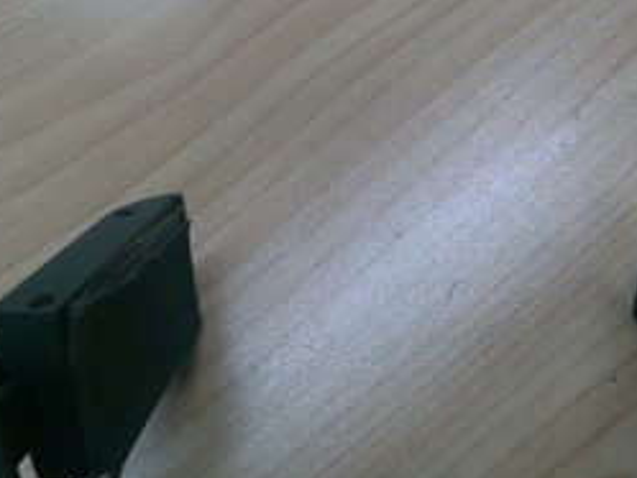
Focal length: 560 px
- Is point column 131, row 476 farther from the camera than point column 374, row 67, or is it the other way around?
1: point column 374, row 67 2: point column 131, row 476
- 1
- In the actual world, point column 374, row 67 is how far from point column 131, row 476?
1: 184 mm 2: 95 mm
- 2
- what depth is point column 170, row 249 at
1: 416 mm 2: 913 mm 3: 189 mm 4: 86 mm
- 4
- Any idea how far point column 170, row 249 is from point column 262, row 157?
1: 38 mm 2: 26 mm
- 1
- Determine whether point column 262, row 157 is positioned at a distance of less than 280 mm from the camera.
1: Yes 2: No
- 1
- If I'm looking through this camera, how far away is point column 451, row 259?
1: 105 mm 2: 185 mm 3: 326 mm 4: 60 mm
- 1
